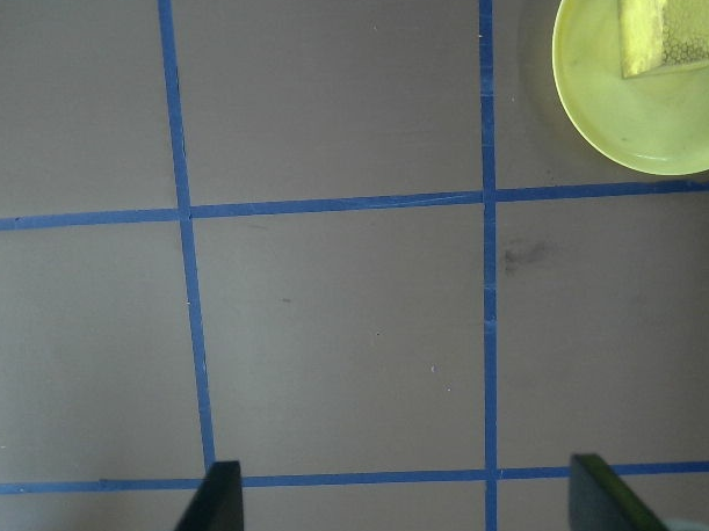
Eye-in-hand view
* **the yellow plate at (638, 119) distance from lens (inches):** 15.9
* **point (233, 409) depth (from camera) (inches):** 18.3
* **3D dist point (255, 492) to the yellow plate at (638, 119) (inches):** 17.4
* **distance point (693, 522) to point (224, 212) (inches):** 19.1
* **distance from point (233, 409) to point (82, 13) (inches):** 13.3
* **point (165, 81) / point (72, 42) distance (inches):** 3.1
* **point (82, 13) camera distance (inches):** 16.3
